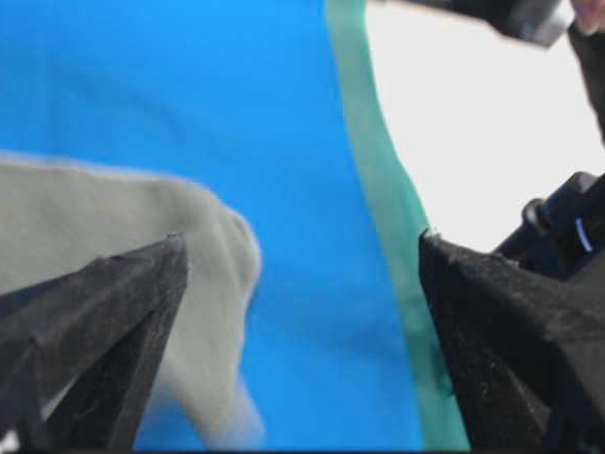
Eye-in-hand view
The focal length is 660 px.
Camera distance of pixel (219, 34)?

Close to 57.1 centimetres.

Less than 27 centimetres from the camera: is that where pixel (21, 248) is? (yes/no)

No.

What's the distance to pixel (253, 152) from the camera position?

It's roughly 51.3 centimetres from the lens.

Estimate how far from the lens pixel (440, 213) is.

It's about 55.9 centimetres away.

Would you say pixel (16, 181) or pixel (336, 138) is farther from the camera?

Pixel (336, 138) is deeper.

Taking 100 centimetres as the threshold, is pixel (226, 37) beyond it from the camera? (yes/no)

No.

I want to know how far pixel (219, 34) is from pixel (440, 213).

Around 24.5 centimetres, point to point.

